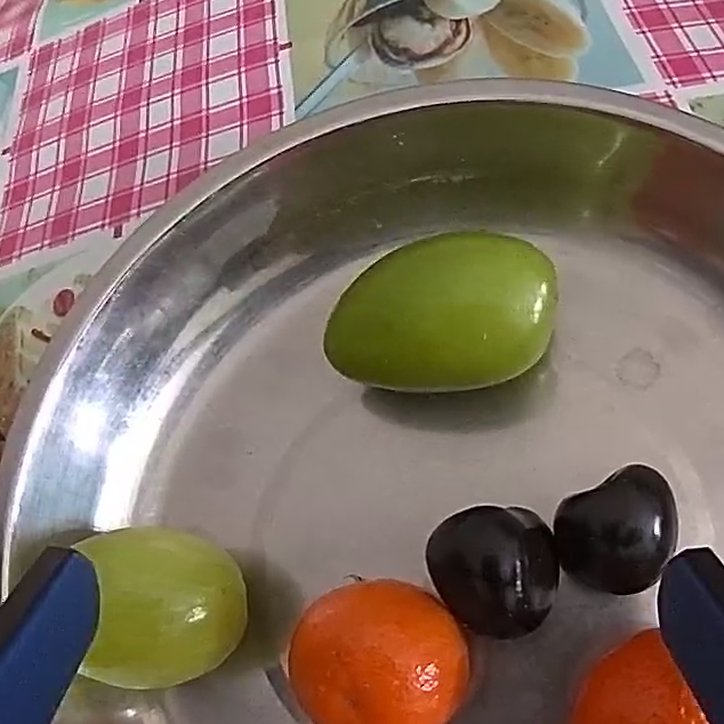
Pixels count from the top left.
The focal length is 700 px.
breadth of the dark cherry seen at (493, 570)	1.0in
the dark cherry seen at (493, 570) distance from the tangerine seen at (379, 668)	1.2in
